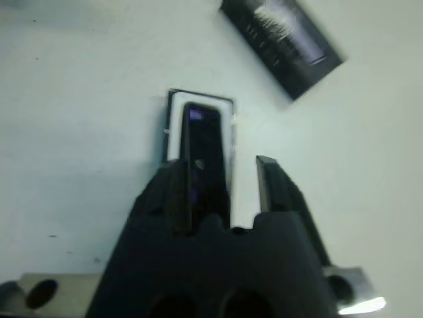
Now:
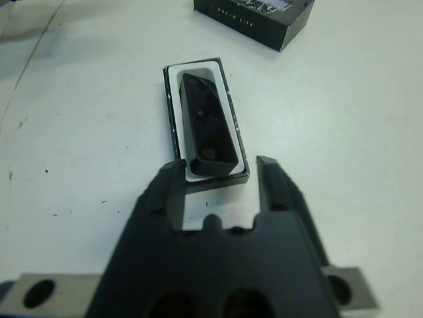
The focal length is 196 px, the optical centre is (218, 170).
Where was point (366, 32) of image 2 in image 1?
[373, 107]
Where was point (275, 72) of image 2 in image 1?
[282, 124]
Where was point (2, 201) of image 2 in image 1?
out of view
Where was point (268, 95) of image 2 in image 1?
[269, 148]
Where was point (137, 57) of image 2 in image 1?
[136, 48]
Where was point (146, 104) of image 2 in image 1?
[135, 117]
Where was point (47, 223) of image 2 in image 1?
out of view
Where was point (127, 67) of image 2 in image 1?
[121, 57]
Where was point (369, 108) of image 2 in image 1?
[349, 189]
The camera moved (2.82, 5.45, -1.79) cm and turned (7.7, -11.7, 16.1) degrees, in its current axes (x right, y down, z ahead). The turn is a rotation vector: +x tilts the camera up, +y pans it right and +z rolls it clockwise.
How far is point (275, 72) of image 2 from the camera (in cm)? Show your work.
Same point in image 1: (282, 124)
Lens distortion: small
With the camera's turn undone = (282, 124) rotated by (-7.7, 11.7, -16.1) degrees = (314, 126)
Shift in y = 126 - 72 = 54 px
Pixels from centre = 126 - 170 = -44 px
Depth = (focal length * move down - pixels from centre * move ahead) / shift = (196 * 5.45 - (-44) * (-1.79)) / 54 = (1068.2 - 78.76) / 54 = 989.44 / 54 = 18.3 cm
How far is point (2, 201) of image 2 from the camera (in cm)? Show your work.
Same point in image 1: out of view, so can't triangulate
Estimated depth ≈ 14.9 cm
